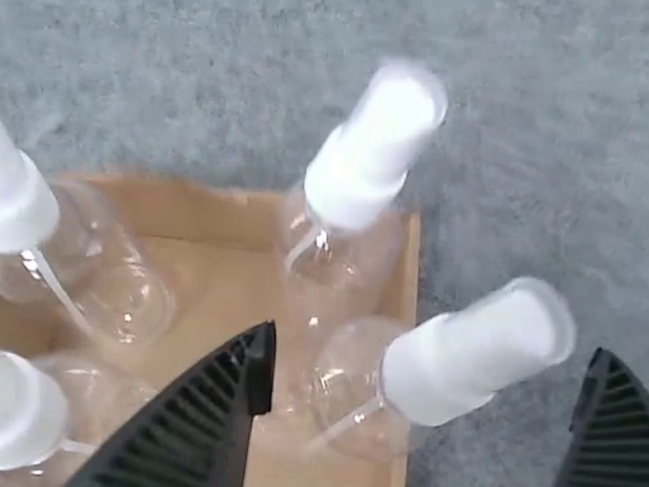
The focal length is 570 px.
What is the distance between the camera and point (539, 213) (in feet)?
1.003

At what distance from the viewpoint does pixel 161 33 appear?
1.153ft

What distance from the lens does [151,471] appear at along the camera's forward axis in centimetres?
8.9

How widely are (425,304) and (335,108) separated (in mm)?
129

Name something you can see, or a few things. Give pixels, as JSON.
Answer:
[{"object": "leaning bottle", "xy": [352, 395]}]

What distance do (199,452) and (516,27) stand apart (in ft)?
1.112

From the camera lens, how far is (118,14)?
1.170 ft

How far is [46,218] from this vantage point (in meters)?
0.158

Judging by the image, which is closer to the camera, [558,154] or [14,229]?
[14,229]

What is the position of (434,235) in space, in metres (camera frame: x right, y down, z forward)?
(0.059, -0.004, 0.306)

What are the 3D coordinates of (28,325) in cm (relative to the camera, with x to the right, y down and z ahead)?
(-13.2, 3.7, 25.9)

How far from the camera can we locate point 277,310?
0.950ft

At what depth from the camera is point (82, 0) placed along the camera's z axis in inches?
14.18

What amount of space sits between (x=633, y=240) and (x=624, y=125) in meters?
0.072

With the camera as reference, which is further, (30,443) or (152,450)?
(30,443)

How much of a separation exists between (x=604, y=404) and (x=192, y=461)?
0.072 metres

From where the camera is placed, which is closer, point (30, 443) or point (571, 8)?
point (30, 443)

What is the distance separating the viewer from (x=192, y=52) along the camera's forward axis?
34.6 cm
